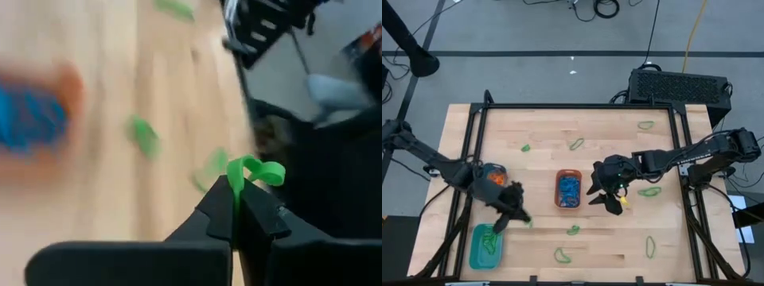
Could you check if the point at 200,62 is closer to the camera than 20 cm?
nope
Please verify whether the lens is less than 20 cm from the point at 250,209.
yep
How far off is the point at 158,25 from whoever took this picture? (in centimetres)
It's 43.0 cm away.
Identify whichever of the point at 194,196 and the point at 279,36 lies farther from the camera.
It's the point at 279,36.
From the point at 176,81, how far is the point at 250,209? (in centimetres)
Somewhere around 33.4 cm.
